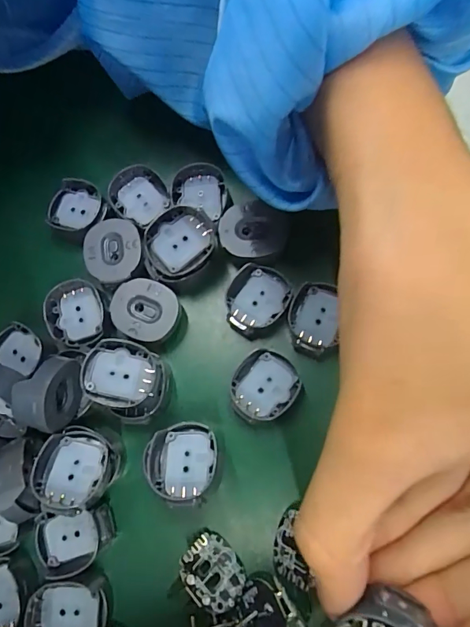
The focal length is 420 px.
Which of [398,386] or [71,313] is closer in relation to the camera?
[398,386]

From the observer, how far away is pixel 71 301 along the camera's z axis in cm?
18.0

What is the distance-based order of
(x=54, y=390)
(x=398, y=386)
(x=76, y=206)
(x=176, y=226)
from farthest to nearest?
(x=76, y=206) → (x=176, y=226) → (x=54, y=390) → (x=398, y=386)

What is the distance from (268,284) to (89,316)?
77mm

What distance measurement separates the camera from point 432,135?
93mm

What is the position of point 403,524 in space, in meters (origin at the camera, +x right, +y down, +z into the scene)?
(0.045, 0.057, 0.112)

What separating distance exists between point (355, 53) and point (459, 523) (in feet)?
0.388

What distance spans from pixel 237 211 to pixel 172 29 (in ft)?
0.223

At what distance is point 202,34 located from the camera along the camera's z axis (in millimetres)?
152

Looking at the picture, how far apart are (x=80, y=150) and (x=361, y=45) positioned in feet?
0.490

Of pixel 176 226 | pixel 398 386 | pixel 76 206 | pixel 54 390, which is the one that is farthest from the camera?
pixel 76 206

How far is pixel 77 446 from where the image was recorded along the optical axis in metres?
0.156

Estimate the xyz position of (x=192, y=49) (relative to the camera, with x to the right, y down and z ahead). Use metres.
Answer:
(-0.016, -0.097, 0.156)

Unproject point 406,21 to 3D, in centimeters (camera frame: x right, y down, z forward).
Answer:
(3.9, -6.6, 9.7)

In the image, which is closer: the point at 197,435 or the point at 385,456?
the point at 385,456

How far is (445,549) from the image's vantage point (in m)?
0.106

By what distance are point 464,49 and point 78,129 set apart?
0.540 feet

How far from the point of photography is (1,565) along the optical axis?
15.8cm

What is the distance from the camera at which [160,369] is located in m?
0.161

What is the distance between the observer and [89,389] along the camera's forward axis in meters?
0.155

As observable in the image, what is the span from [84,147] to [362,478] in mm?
192

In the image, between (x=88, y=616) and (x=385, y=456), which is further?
(x=88, y=616)

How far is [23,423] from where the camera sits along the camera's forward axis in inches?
5.83
